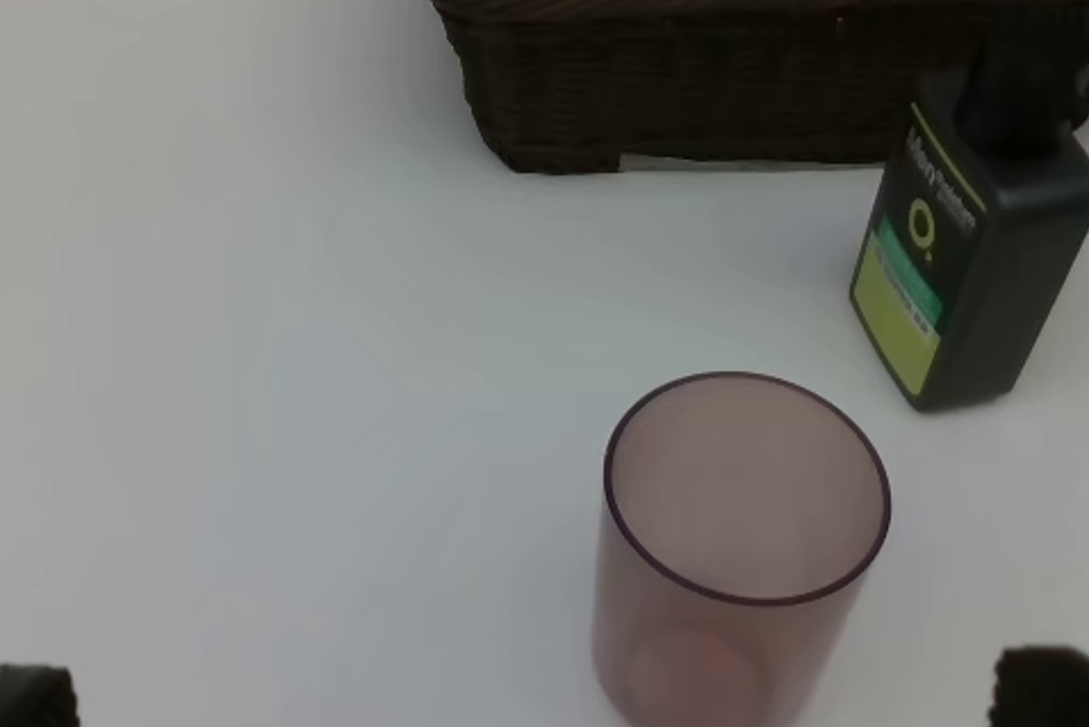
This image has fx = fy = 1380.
Input: Determine the length of the bottle. A rough figure will do.
Output: 5 in
Input: distance from camera to the cup? A rough figure will do.
Output: 15 in
